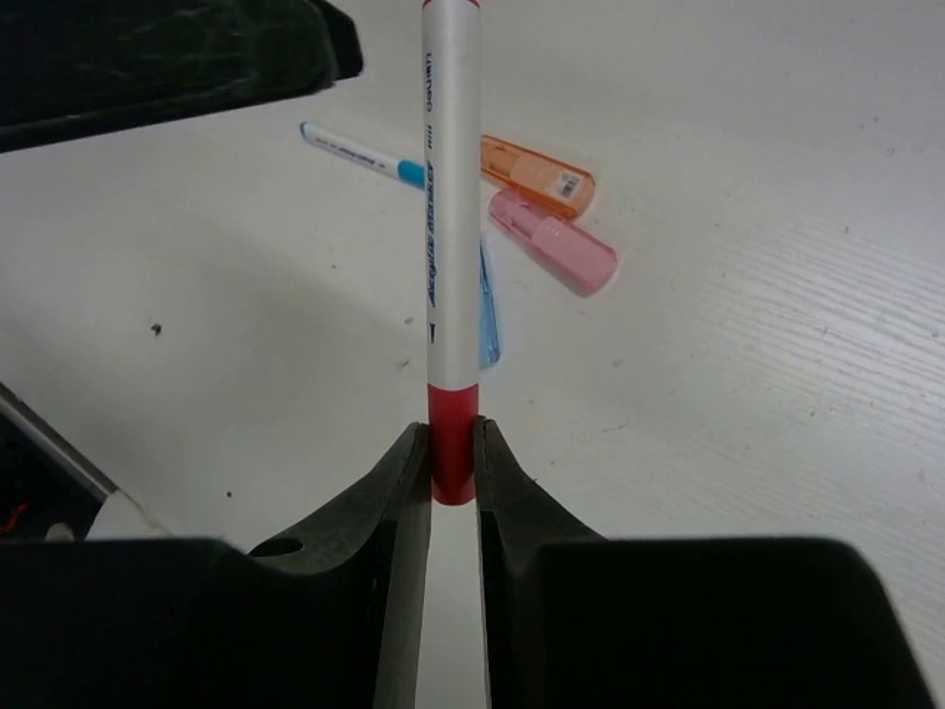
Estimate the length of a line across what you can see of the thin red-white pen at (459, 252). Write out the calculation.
Actual span ~ 1.2 cm
Endpoints: (427, 252), (477, 252)
Span in the image = 477 - 427 = 50 px
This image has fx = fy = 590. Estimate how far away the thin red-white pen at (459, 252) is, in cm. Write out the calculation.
Depth = focal length * actual span / span in the image = 590 * 1.2 / 50 = 14.2 cm
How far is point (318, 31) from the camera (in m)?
0.094
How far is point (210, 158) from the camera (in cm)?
44.4
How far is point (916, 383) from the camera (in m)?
0.266
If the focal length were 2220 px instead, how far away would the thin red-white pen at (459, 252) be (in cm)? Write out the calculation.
Depth = focal length * actual span / span in the image = 2220 * 1.2 / 50 = 53.3 cm
